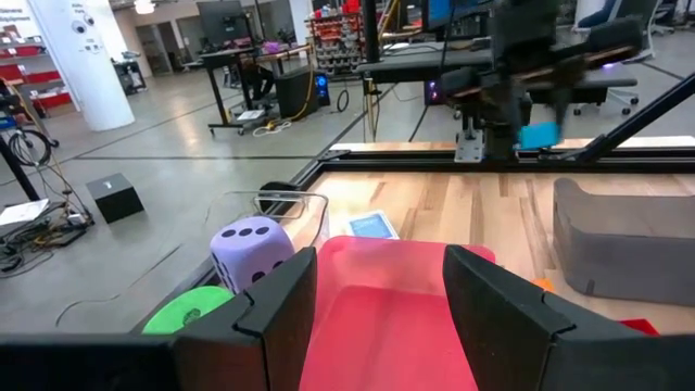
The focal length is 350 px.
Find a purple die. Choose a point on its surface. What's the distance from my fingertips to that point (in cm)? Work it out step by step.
Where the fingertips would meet: at (383, 260), depth ≈ 11.0 cm
Purple die: at (252, 248), depth ≈ 39.6 cm
Ahead = object depth - fingertip depth = 39.6 - 11.0 = 28.6 cm
Right of the fingertips ≈ -12.1 cm
Down from the fingertips ≈ 3.7 cm
Distance = sqrt(ahead^2 + right^2 + down^2) = sqrt(28.6^2 + (-12.1)^2 + 3.7^2) = 31.3 cm
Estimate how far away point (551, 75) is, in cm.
35.5
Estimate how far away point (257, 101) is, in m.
5.110
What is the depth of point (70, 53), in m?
4.551
